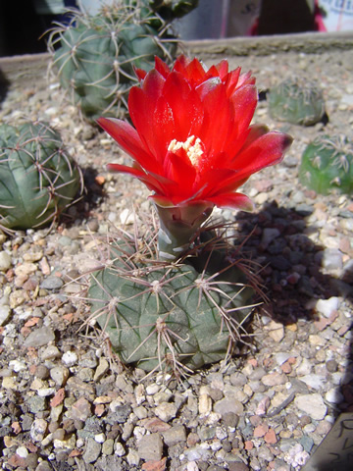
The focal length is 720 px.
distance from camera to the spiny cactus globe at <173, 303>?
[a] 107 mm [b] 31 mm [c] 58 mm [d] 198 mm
[d]
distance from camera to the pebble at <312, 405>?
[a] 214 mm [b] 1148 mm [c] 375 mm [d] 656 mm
[a]
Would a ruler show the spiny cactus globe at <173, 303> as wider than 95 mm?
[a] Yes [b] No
[b]
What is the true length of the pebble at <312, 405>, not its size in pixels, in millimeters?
10 mm
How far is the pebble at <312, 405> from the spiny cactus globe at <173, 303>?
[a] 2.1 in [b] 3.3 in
[a]
